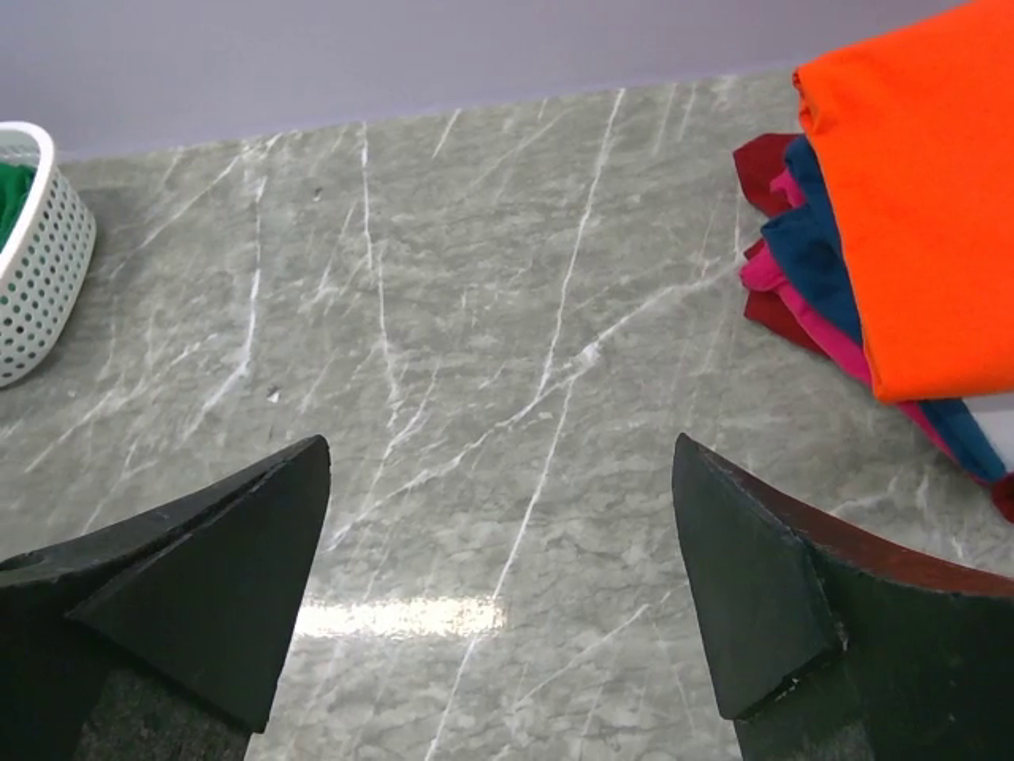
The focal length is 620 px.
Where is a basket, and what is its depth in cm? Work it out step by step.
Position in the image: (48, 249)
Opposite edges: (47, 135), (47, 354)
Apparent size = 354 - 135 = 219 px
Actual size ≈ 17.8 cm
Distance = focal length * actual size / apparent size = 620 * 17.8 / 219 = 50.4 cm
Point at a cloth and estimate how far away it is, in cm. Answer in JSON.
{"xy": [907, 110], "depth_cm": 31.7}
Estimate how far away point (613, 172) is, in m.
0.51
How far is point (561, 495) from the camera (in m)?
0.39
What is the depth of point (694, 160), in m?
0.50
